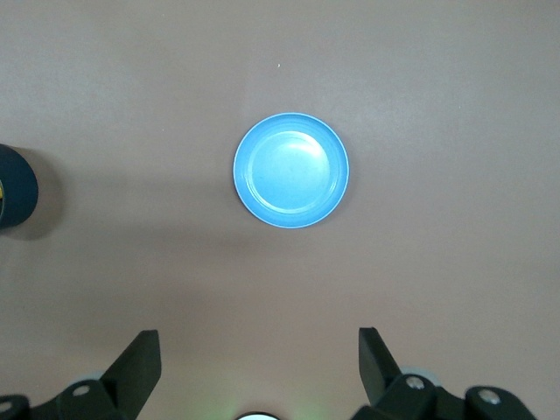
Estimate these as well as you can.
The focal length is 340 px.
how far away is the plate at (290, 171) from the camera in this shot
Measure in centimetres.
59.8

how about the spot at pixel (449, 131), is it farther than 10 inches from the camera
yes

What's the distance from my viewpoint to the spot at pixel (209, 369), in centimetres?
68.9

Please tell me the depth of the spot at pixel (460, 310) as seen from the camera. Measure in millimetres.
640

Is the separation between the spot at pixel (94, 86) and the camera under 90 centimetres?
yes

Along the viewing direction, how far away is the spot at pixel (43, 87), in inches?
23.3

